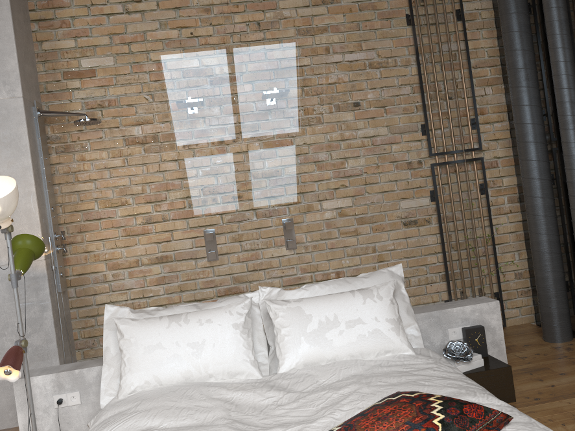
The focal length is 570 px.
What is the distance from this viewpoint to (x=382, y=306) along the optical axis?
303cm

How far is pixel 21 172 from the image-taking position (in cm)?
338

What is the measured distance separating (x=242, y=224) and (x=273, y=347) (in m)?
0.79

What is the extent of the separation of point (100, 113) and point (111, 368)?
1.48 metres

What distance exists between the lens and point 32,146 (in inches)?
133

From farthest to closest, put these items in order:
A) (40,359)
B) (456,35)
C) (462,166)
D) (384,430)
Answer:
(456,35)
(462,166)
(40,359)
(384,430)

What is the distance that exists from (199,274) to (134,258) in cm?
40

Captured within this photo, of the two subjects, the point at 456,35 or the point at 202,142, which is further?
the point at 456,35

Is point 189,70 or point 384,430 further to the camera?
point 189,70

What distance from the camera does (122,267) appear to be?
343cm

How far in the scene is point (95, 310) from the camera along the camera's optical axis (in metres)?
3.41

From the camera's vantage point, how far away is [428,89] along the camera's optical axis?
3644 millimetres

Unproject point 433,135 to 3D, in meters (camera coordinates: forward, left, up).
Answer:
(3.64, -0.93, 0.51)

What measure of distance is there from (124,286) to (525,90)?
3.07 metres

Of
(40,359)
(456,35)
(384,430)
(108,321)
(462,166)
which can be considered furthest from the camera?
(456,35)

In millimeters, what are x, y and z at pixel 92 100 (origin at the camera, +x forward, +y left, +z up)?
(3425, 1154, 683)

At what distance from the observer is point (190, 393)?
104 inches

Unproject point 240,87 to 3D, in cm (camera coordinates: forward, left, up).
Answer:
(352, 28, 78)

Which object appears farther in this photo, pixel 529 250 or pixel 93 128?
pixel 529 250

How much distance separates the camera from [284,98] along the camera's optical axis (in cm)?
354

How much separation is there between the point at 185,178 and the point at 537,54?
278cm

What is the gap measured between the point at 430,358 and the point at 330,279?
34.3 inches

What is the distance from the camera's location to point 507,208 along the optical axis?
4.80m
